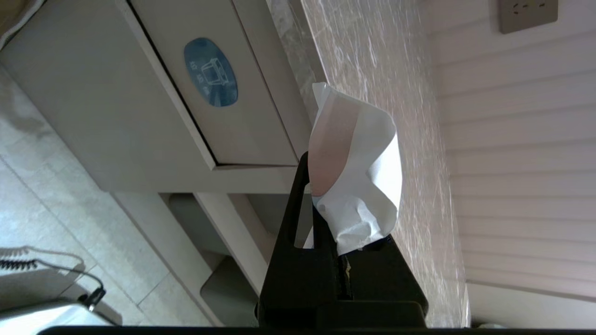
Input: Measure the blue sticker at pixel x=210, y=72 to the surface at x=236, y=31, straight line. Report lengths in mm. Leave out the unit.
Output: 89
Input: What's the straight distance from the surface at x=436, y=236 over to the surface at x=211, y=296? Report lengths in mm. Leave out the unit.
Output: 795
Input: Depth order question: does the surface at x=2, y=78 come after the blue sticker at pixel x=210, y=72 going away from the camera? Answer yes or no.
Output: Yes
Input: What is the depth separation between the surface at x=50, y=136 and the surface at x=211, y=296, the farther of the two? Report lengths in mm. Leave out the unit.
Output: 279
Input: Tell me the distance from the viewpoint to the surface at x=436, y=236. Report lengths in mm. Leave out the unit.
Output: 685
